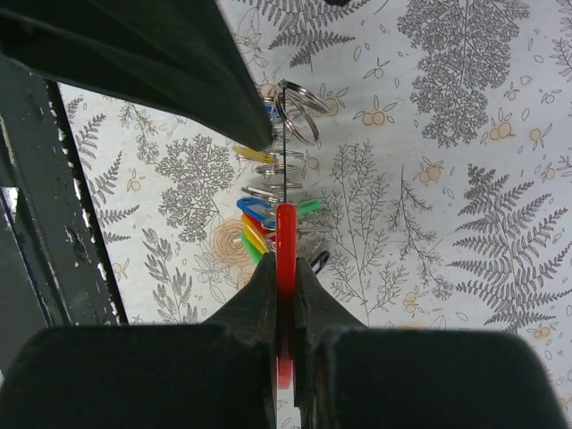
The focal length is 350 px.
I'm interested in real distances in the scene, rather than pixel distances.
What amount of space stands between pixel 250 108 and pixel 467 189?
0.226 m

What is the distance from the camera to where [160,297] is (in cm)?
29.7

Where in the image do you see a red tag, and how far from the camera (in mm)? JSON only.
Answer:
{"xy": [286, 234], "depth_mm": 106}

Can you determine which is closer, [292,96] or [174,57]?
[174,57]

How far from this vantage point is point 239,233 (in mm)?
282

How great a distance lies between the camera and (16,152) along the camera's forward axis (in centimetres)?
26.6

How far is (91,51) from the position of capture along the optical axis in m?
0.100

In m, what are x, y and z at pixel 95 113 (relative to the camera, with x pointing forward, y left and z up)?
(0.259, 0.145, 0.079)

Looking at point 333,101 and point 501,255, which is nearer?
point 333,101

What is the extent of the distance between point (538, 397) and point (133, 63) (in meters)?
0.106

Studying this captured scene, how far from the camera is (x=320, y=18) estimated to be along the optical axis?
0.242 metres

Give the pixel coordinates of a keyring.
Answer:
(299, 112)

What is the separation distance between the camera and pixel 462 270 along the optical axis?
0.946ft

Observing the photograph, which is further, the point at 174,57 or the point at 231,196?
the point at 231,196

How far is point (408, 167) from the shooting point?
268 mm

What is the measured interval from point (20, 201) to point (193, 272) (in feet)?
0.483

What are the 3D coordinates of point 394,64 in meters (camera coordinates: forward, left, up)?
(0.249, -0.076, 0.110)

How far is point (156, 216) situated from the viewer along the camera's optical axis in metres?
0.279

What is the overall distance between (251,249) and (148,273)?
0.094 meters
